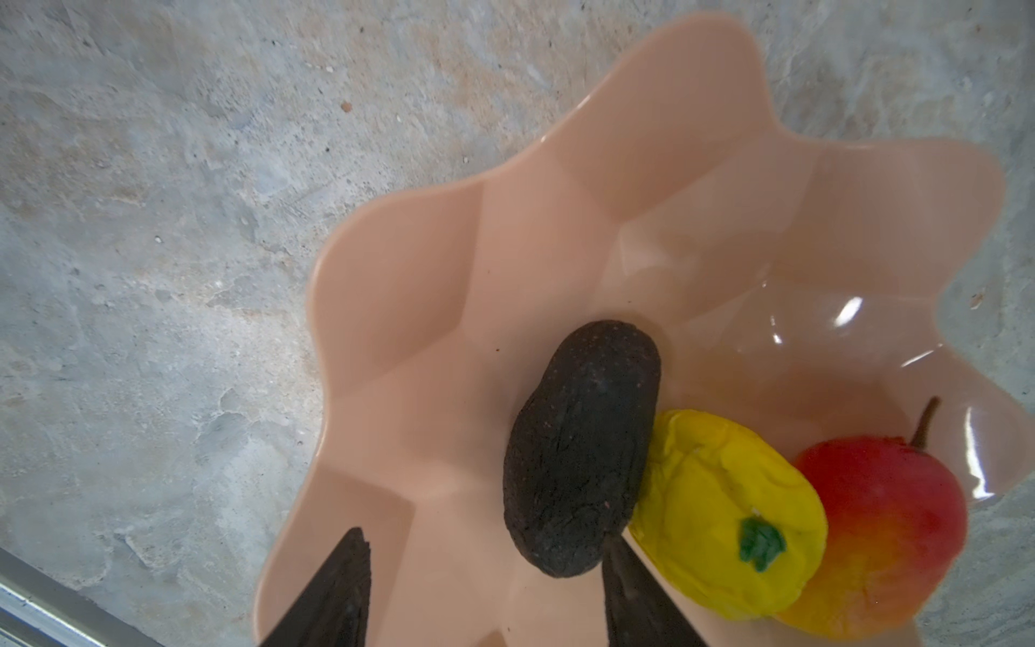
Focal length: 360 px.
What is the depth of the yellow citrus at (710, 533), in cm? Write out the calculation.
Real span ≈ 5.5 cm
Opposite edges: (677, 588), (767, 444)
Span in the image = √((767 - 677)² + (588 - 444)²) = 170 px
Distance from the camera = focal length × real span / span in the image = 360 × 5.5 / 170 = 11.6 cm
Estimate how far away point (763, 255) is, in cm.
14.0
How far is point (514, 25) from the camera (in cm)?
14.0
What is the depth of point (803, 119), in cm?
16.2
